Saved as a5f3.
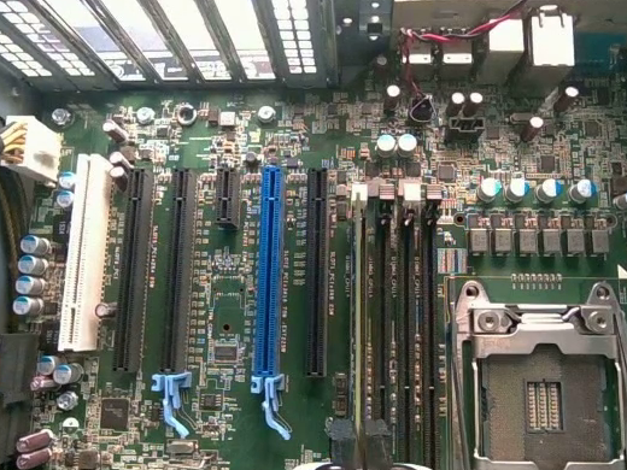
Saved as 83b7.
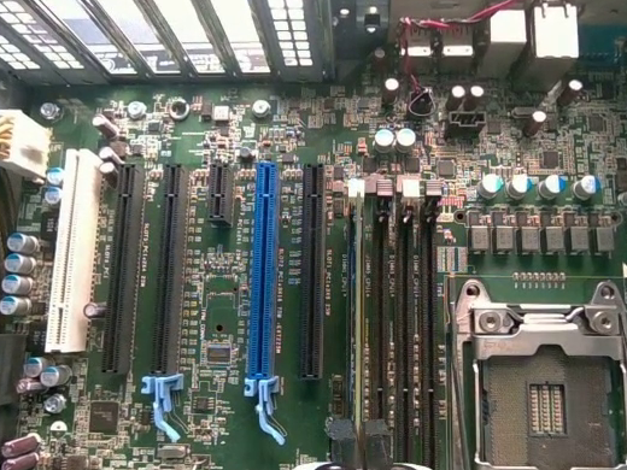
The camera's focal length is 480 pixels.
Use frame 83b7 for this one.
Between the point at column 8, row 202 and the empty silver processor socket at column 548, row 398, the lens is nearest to the empty silver processor socket at column 548, row 398.
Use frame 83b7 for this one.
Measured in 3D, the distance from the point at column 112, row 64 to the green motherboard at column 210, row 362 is 14 centimeters.
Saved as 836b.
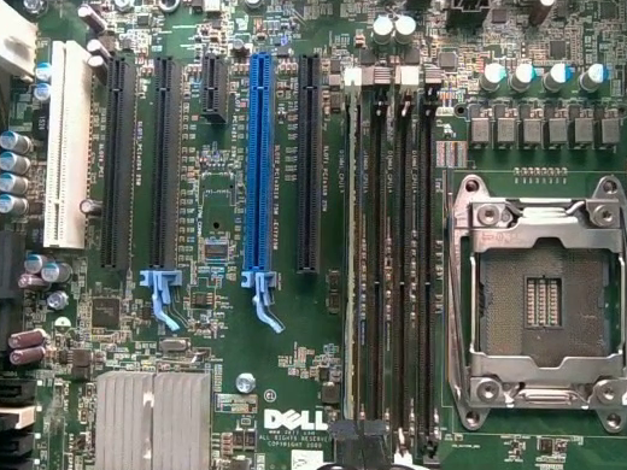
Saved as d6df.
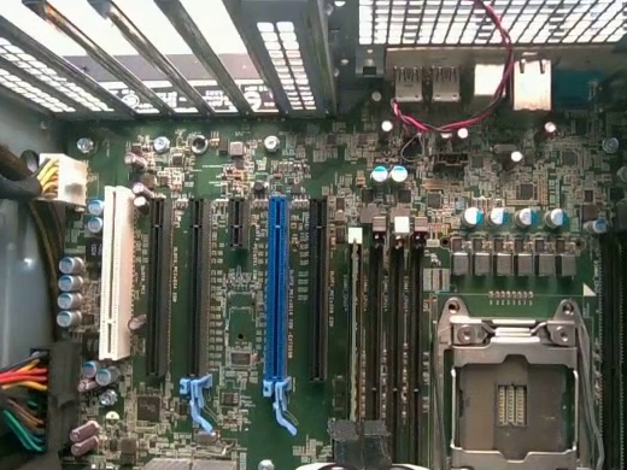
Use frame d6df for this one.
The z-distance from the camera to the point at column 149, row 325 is 24 centimeters.
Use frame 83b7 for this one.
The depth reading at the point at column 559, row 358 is 19 centimeters.
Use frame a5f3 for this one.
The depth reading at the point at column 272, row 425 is 19 centimeters.
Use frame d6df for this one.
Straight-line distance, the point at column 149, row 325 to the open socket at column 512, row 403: 18 centimeters.
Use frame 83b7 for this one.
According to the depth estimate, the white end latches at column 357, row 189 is 19 centimeters from the camera.
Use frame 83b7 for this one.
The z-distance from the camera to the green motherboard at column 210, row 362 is 20 centimeters.
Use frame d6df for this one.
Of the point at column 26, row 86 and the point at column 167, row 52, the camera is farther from the point at column 26, row 86.
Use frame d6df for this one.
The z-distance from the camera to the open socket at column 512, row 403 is 23 centimeters.
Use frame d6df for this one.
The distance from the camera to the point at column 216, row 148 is 25 centimeters.
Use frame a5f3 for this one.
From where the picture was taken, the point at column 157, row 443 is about 20 centimeters away.
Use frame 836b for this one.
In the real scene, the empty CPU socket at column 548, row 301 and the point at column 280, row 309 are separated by 11 centimeters, point to point.
